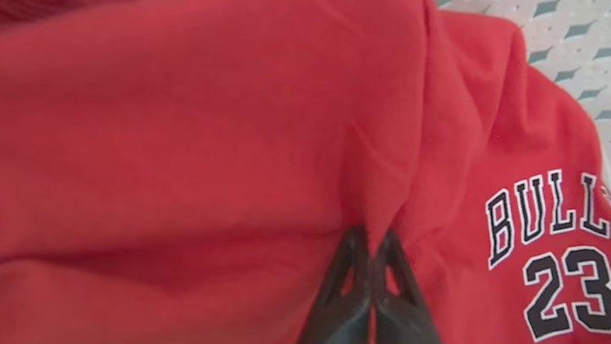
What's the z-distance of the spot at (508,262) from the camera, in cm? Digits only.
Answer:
13.9
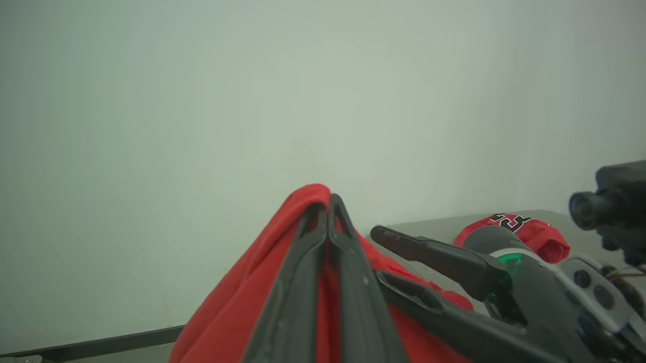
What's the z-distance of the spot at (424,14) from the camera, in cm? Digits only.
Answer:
65.9
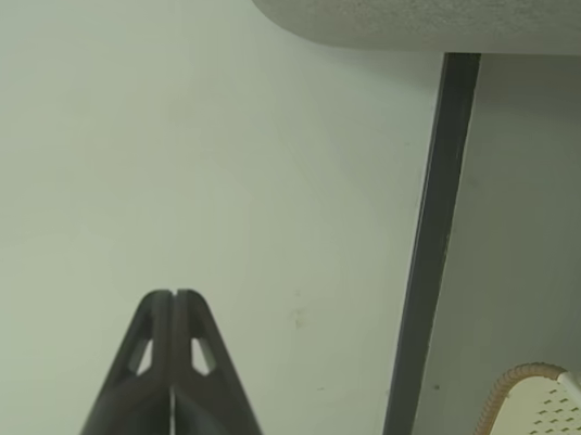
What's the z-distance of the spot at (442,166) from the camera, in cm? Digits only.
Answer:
74.6
